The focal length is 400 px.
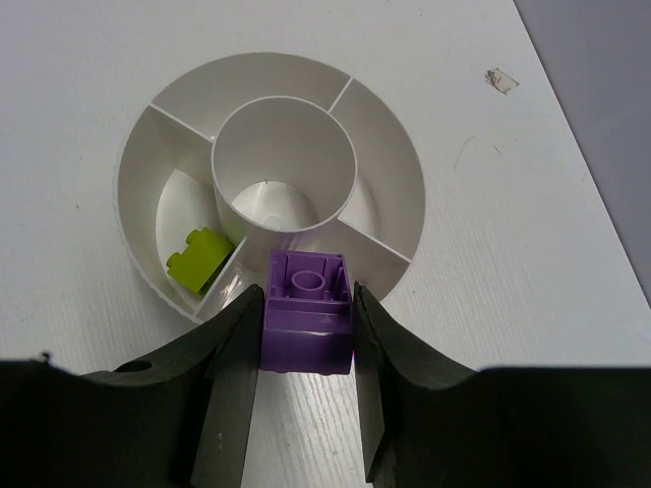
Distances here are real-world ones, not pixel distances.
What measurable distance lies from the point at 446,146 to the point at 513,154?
62 millimetres

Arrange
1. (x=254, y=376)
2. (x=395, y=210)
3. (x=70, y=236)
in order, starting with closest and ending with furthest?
1. (x=254, y=376)
2. (x=395, y=210)
3. (x=70, y=236)

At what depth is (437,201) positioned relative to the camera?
31.2 cm

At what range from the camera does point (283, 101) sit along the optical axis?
17.5 centimetres

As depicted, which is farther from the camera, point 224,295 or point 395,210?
point 395,210

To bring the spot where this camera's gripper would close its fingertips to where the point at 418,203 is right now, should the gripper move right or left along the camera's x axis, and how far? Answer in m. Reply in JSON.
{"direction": "right", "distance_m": 0.054}

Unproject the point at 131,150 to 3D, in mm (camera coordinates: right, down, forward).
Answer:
(-91, -46, 185)

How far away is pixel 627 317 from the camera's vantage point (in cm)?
32.1

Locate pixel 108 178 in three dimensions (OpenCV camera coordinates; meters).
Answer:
(-0.147, -0.048, 0.268)

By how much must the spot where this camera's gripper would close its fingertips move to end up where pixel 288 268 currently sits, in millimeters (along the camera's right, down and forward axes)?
(-9, -9, 11)

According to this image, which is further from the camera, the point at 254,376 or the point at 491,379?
the point at 254,376

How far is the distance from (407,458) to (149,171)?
19.6 centimetres

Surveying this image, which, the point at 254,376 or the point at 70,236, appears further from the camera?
the point at 70,236

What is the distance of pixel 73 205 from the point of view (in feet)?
0.850

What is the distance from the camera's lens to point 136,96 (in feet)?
0.934

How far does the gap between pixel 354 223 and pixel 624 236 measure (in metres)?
0.244

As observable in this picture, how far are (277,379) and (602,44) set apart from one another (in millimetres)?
361

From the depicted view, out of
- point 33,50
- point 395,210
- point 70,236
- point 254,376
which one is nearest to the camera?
point 254,376

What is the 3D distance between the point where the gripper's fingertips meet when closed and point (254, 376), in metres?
0.038

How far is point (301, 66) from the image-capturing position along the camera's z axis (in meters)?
0.212

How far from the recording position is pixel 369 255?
199mm

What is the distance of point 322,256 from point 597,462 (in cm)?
13.8

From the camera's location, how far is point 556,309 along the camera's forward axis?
12.22 inches

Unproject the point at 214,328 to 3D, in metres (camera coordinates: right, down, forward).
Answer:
(-0.028, 0.020, 0.099)

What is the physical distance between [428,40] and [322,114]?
0.759 feet

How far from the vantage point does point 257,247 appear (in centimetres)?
18.2

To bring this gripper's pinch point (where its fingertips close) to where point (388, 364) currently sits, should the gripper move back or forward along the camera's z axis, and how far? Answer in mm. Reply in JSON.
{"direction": "back", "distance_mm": 72}
